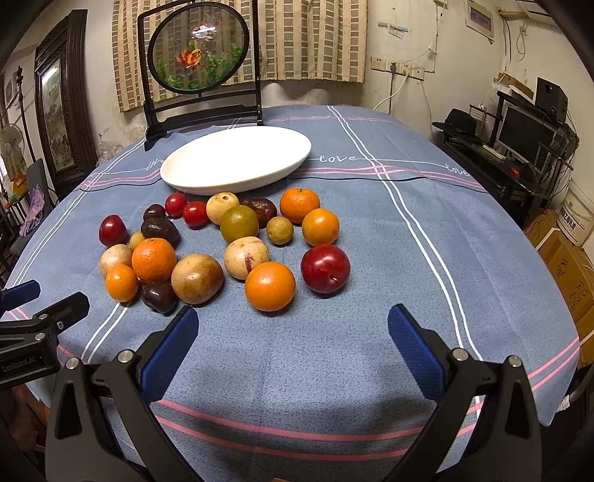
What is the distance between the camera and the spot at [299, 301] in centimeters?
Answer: Approx. 18.0 cm.
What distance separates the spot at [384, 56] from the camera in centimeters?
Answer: Approx. 87.5 cm.
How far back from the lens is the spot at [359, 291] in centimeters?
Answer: Approx. 18.4 cm.
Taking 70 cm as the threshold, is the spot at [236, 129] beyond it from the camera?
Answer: No.
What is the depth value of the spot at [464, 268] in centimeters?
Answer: Approx. 19.2 cm.
